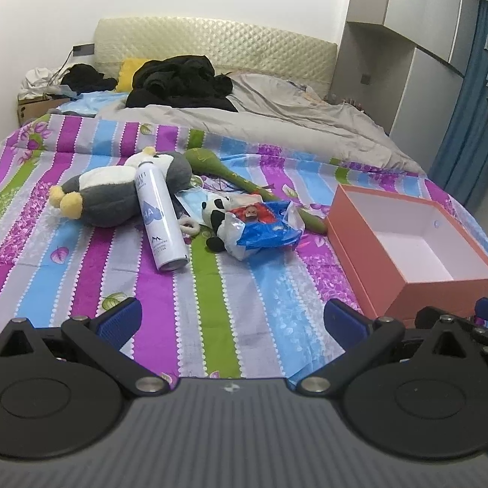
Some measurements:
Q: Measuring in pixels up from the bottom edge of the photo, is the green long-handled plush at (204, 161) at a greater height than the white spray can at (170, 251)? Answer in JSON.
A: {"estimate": "yes"}
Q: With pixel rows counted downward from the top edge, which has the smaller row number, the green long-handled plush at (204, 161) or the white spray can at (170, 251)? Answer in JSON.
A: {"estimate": "the green long-handled plush"}
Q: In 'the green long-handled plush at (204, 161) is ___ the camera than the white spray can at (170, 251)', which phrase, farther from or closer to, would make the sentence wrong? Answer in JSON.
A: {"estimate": "closer to"}
